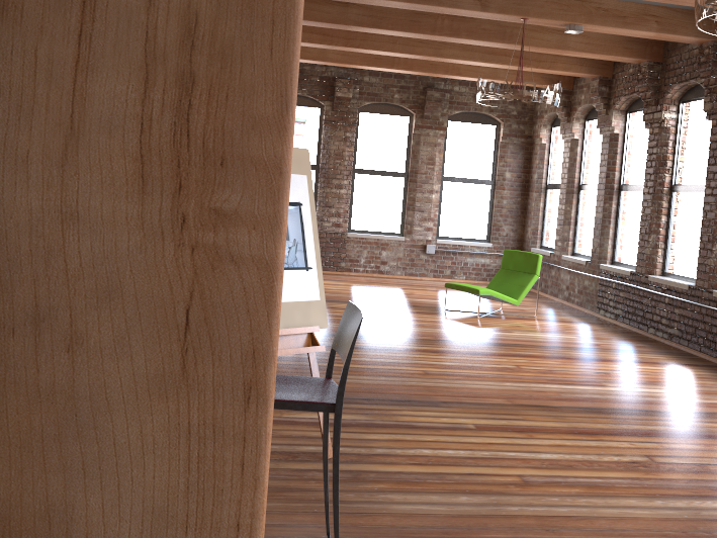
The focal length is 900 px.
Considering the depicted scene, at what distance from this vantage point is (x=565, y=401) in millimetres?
6293

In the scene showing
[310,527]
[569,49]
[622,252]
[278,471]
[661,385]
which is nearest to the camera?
[310,527]

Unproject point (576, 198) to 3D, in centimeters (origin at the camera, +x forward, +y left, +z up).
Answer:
(1293, -320, 103)

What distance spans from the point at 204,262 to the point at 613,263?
11.2 meters

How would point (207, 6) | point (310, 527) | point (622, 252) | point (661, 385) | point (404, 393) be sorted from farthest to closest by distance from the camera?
1. point (622, 252)
2. point (661, 385)
3. point (404, 393)
4. point (310, 527)
5. point (207, 6)

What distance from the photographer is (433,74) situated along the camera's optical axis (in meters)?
12.7

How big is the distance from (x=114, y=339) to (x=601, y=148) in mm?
11564

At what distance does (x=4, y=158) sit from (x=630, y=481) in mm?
4225

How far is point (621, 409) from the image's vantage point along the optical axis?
6190mm

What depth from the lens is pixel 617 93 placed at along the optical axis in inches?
442

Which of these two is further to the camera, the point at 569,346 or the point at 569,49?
the point at 569,49

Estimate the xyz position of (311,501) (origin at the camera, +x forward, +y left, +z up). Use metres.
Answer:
(3.95, 0.20, -1.01)

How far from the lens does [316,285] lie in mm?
4654

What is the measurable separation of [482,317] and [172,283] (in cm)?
986

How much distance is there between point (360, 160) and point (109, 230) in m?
14.0

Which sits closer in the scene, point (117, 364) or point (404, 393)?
point (117, 364)

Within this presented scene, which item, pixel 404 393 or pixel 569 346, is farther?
pixel 569 346

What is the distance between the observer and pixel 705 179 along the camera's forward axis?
931 cm

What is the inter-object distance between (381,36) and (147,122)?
34.6 feet

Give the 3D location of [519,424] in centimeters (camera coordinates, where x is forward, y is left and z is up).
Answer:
(556, -100, -97)

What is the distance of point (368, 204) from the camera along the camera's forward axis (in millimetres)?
14781

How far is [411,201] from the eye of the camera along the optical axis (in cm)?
1474

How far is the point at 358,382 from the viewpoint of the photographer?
645 centimetres
